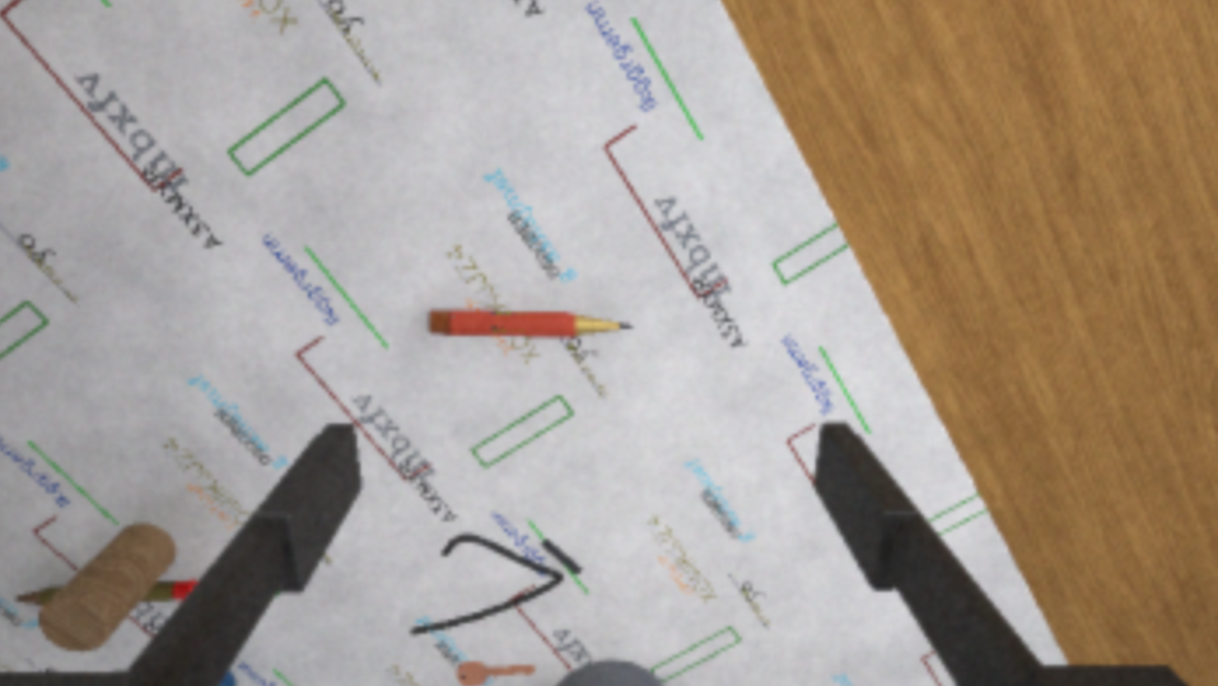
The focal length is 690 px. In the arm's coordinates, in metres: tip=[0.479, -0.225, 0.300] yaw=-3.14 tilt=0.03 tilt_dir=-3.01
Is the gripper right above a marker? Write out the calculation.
Marker: at (516, 323)
Going straight down, the gripper lands at: (575, 245)
Offset right in the picture ≈ -0.032 m
Offset up in the picture ≈ -0.041 m
Picture right, in the arm's axes = (cos(yaw), sin(yaw)) = (cos(-3.14), sin(-3.14)) = (-1.000, -0.002)
Picture up, in the arm's axes = (-sin(yaw), cos(yaw)) = (0.002, -1.000)
Move = offset right × picture right + offset up × picture up = -0.032 × (-1.000, -0.002) + (-0.041) × (0.002, -1.000) = (0.032, 0.041) m
Goal = tip + move = (0.479, -0.225) + (0.032, 0.041) = (0.511, -0.184) m
Length of the move = √(0.032² + 0.041²) = 0.052 m
Lined up (within 0.02 m)? 0.052 ≥ 0.02, so no
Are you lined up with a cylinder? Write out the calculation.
Cylinder: at (106, 589)
Going straight down, the gripper lands at: (575, 245)
Offset right in the picture ≈ -0.254 m
Offset up in the picture ≈ -0.177 m
Picture right, in the arm's axes = (cos(yaw), sin(yaw)) = (cos(-3.14), sin(-3.14)) = (-1.000, -0.002)
Picture up, in the arm's axes = (-sin(yaw), cos(yaw)) = (0.002, -1.000)
Move = offset right × picture right + offset up × picture up = -0.254 × (-1.000, -0.002) + (-0.177) × (0.002, -1.000) = (0.254, 0.178) m
Goal = tip + move = (0.479, -0.225) + (0.254, 0.178) = (0.733, -0.047) m
Length of the move = √(0.254² + 0.178²) = 0.310 m
Lined up (within 0.02 m)? 0.310 ≥ 0.02, so no
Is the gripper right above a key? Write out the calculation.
Key: at (481, 673)
Going straight down, the gripper lands at: (575, 245)
Offset right in the picture ≈ -0.064 m
Offset up in the picture ≈ -0.295 m
Picture right, in the arm's axes = (cos(yaw), sin(yaw)) = (cos(-3.14), sin(-3.14)) = (-1.000, -0.002)
Picture up, in the arm's axes = (-sin(yaw), cos(yaw)) = (0.002, -1.000)
Move = offset right × picture right + offset up × picture up = -0.064 × (-1.000, -0.002) + (-0.295) × (0.002, -1.000) = (0.063, 0.295) m
Goal = tip + move = (0.479, -0.225) + (0.063, 0.295) = (0.542, 0.070) m
Length of the move = √(0.063² + 0.295²) = 0.302 m
Lined up (within 0.02 m)? 0.302 ≥ 0.02, so no
